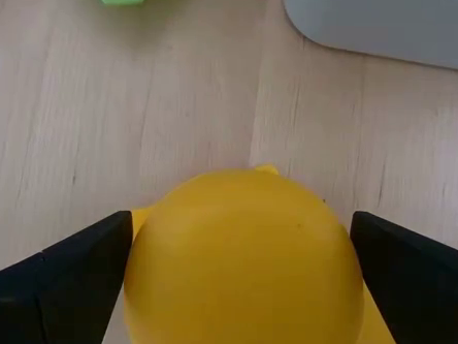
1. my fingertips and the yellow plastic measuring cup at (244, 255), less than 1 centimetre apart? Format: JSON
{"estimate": false}
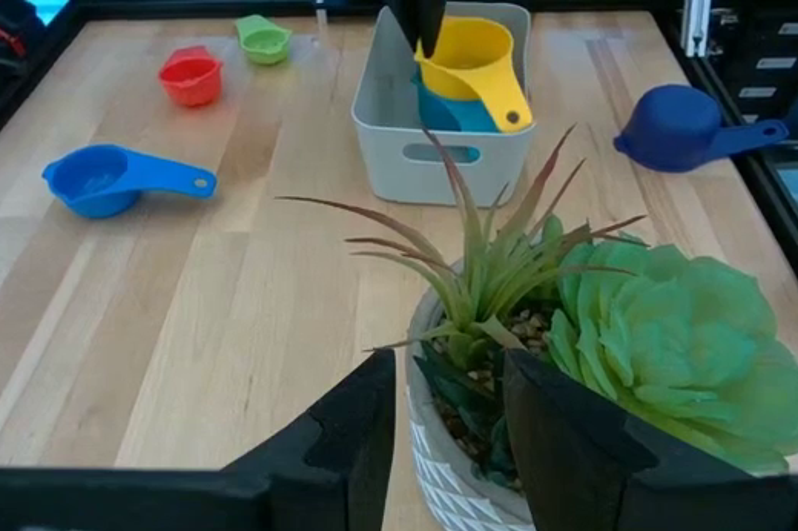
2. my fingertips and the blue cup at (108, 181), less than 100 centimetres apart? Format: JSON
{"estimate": true}
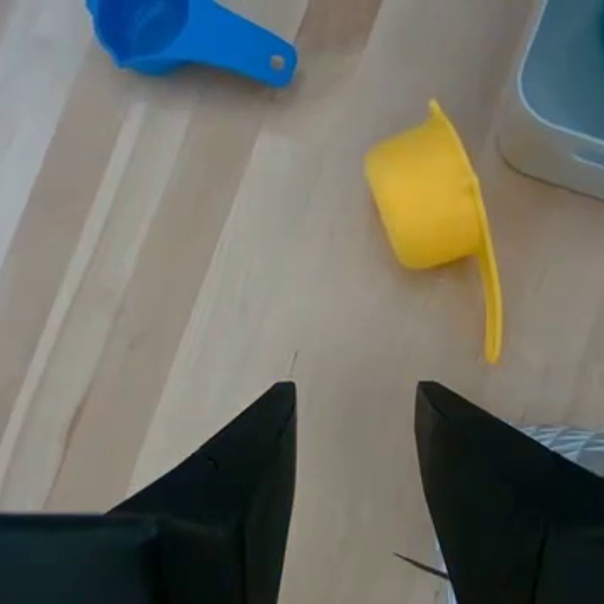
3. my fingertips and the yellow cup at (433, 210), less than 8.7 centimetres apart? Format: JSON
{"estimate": false}
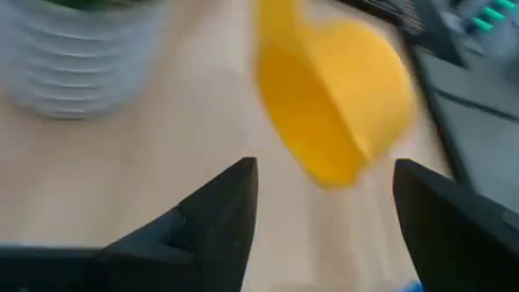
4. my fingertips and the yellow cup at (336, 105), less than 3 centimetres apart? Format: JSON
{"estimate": false}
